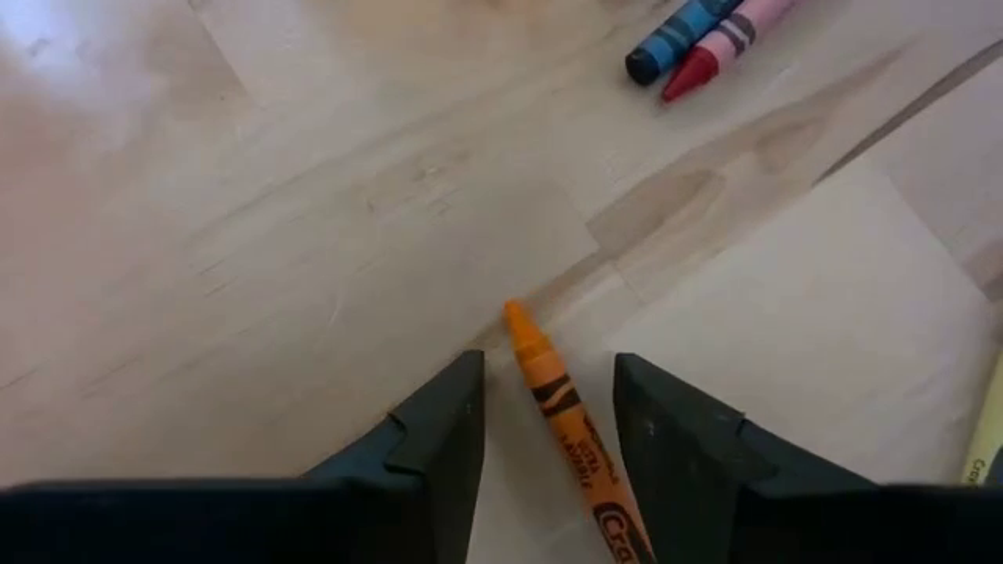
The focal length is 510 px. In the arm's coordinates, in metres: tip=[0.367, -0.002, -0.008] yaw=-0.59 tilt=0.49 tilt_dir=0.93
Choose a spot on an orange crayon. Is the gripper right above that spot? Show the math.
Orange crayon: at (563, 431)
Going straight down, the gripper lands at: (552, 375)
Error right in the image ~ 0.001 m
Error up in the image ~ -0.011 m
Image right, in the arm's axes = (cos(yaw), sin(yaw)) = (cos(-0.59), sin(-0.59)) = (0.831, -0.556)
Image up, in the arm's axes = (-sin(yaw), cos(yaw)) = (0.556, 0.831)
Move = error right * image right + error up * image up = 0.001 * (0.831, -0.556) + (-0.011) * (0.556, 0.831) = (-0.005, -0.010) m
Goal = tip + move = (0.367, -0.002) + (-0.005, -0.010) = (0.362, -0.012) m
Length of the move = sqrt((-0.005)**2 + (-0.010)**2) = 0.011 m
Lined up (within 0.02 m)? 0.011 < 0.02, so yes
